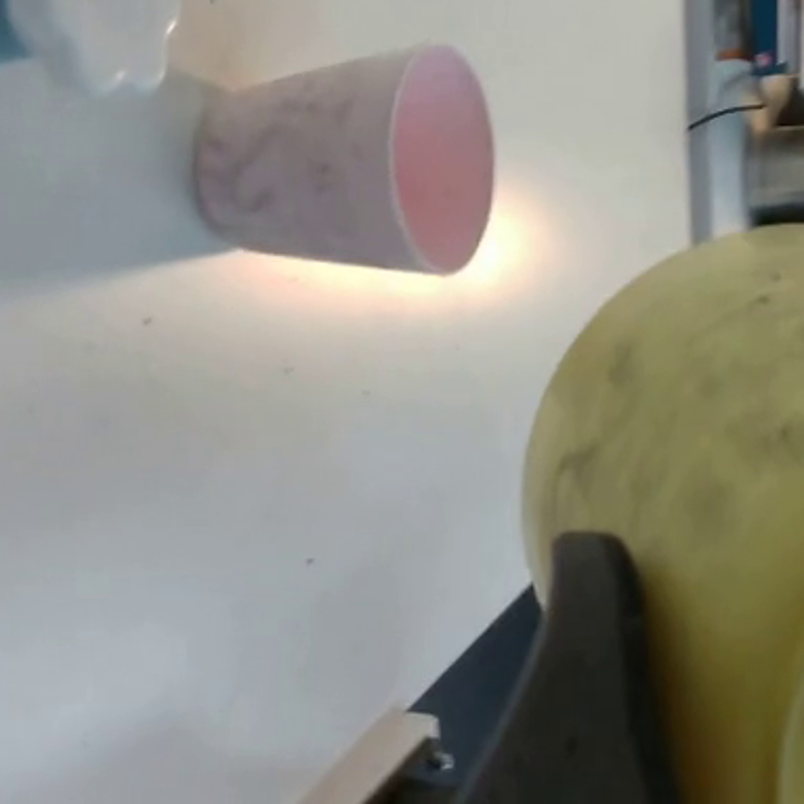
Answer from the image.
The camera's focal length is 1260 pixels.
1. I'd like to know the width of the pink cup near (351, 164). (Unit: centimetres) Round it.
6 cm
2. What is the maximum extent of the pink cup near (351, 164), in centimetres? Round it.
10 cm
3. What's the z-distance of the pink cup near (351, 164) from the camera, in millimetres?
386 mm
